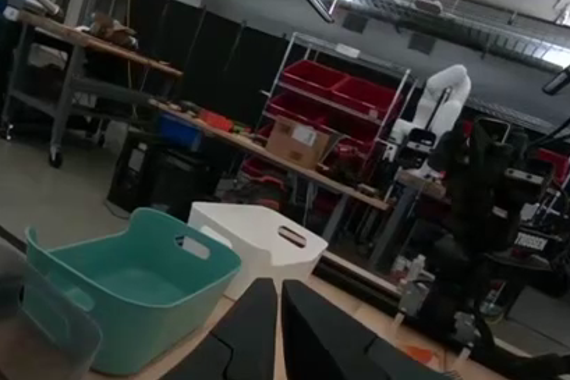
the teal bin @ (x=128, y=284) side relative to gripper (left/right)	left
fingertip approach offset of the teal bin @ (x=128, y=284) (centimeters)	35
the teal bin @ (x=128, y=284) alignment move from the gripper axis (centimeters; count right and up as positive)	[-14, -18]
